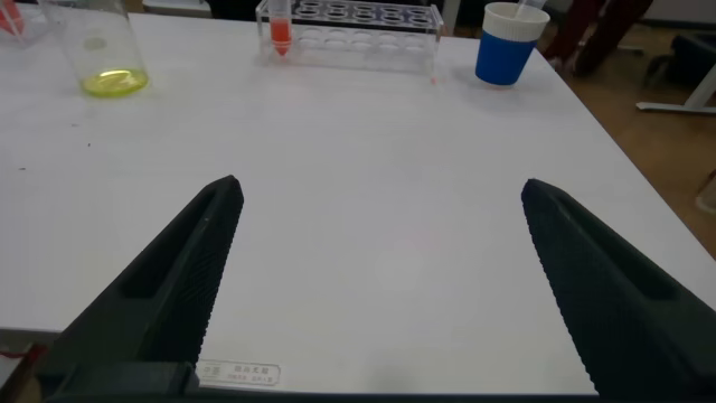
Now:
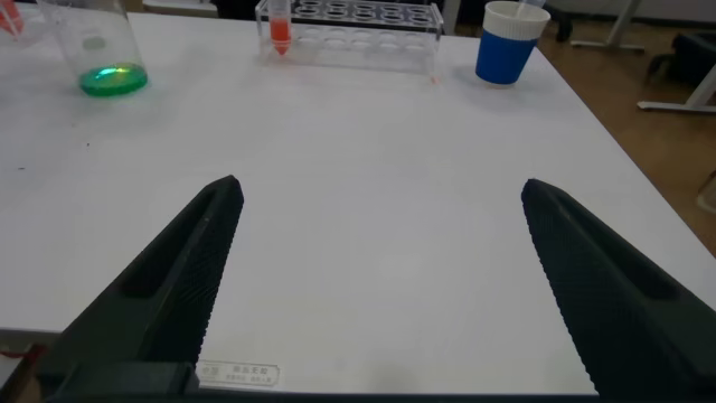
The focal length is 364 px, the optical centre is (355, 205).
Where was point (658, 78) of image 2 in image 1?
[657, 79]
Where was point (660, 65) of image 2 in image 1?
[659, 66]
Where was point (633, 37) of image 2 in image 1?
[632, 38]
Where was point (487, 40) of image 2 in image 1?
[486, 42]
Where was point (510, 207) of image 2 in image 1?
[510, 208]
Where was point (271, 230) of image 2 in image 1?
[272, 230]
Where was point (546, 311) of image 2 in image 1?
[545, 311]
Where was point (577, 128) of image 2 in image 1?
[577, 129]
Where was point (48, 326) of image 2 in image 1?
[48, 325]
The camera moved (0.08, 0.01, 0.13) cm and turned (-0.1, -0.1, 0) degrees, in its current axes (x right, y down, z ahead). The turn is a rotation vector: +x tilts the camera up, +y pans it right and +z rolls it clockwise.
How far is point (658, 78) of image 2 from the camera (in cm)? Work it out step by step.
Same point in image 1: (657, 79)
Lens distortion: small
With the camera's turn undone = (657, 79) rotated by (0.1, 0.1, 0) degrees = (658, 78)
Parallax in x = 658 - 658 = 0 px, too small to triangulate
Depth by eye ~ 232.5 cm
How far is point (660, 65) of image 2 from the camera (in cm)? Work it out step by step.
Same point in image 1: (659, 66)
Lens distortion: small
With the camera's turn undone = (659, 66) rotated by (0.1, 0.1, 0) degrees = (660, 65)
Parallax in x = 660 - 660 = 0 px, too small to triangulate
Depth by eye ~ 240.9 cm
